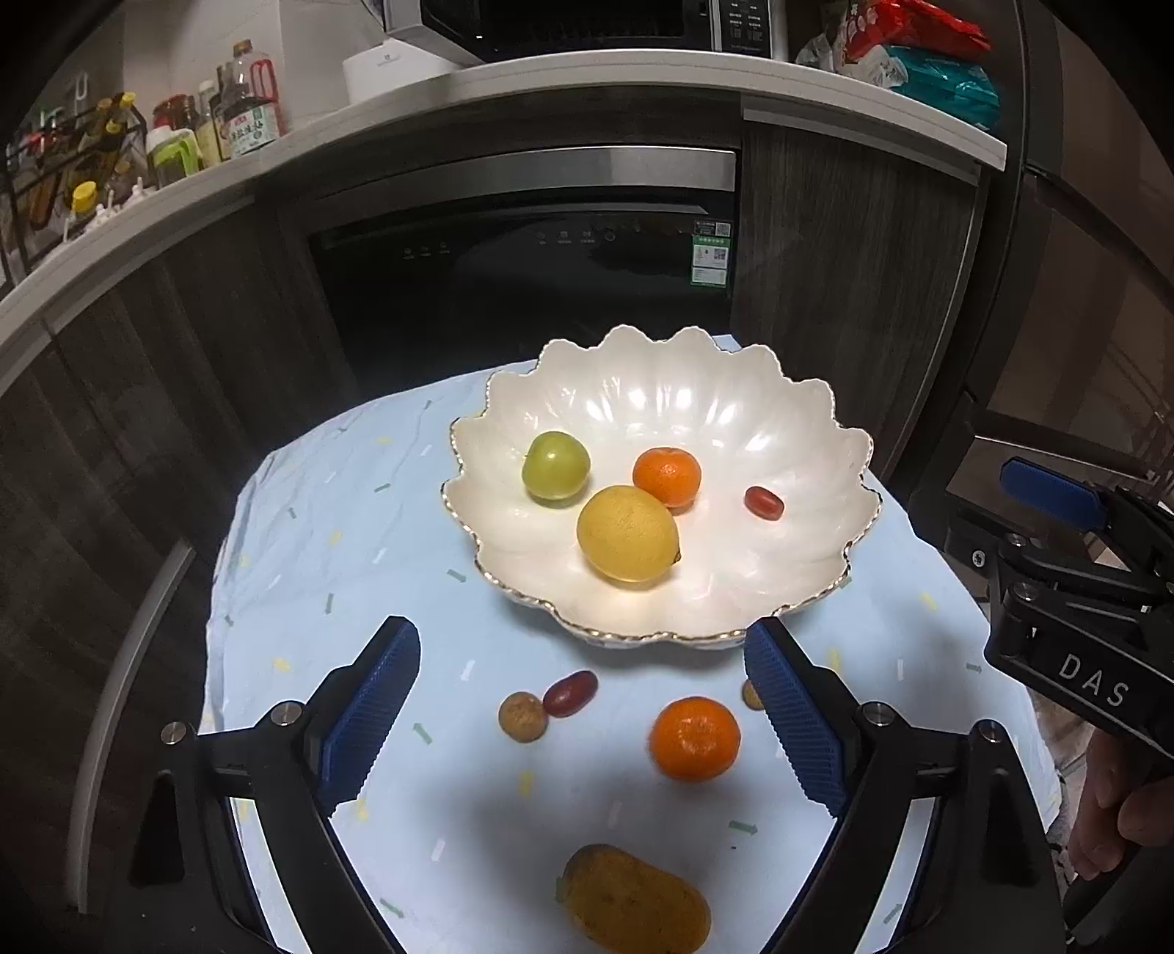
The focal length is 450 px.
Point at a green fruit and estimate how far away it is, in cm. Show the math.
Pixel: (556, 468)
Opposite edges: (545, 500), (567, 434)
Size in the image = √((567 − 545)² + (500 − 434)²) = 70 px
Actual size ≈ 4.7 cm
Depth = focal length × actual size / size in the image = 450 × 4.7 / 70 = 30.2 cm
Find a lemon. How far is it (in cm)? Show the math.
Pixel: (625, 531)
Opposite edges: (592, 496), (663, 573)
Size in the image = √((663 − 592)² + (573 − 496)²) = 105 px
Actual size ≈ 6.0 cm
Depth = focal length × actual size / size in the image = 450 × 6.0 / 105 = 25.7 cm
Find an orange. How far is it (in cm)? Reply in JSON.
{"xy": [695, 740], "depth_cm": 18.6}
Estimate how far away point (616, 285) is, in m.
0.514
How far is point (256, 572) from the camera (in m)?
0.296
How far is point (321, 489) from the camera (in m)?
0.360
